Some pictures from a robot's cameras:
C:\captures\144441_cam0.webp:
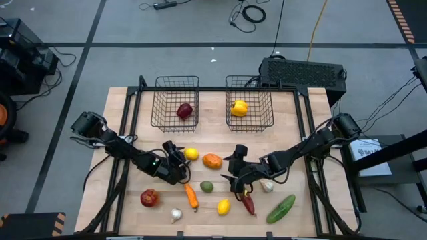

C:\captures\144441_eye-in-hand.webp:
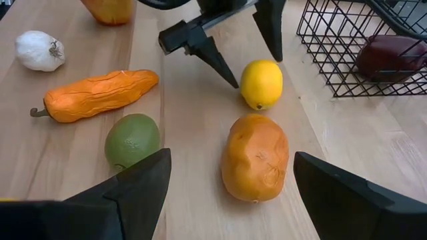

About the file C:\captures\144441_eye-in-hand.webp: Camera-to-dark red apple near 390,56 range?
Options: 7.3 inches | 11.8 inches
11.8 inches
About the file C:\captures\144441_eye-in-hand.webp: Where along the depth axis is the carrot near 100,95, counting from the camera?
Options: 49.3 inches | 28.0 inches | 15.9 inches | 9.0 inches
9.0 inches
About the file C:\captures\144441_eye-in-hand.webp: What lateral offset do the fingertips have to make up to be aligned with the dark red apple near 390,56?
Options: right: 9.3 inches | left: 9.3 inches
right: 9.3 inches
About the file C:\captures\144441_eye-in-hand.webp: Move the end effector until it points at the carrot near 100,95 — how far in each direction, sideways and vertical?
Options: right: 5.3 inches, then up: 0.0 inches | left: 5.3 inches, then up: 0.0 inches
left: 5.3 inches, then up: 0.0 inches
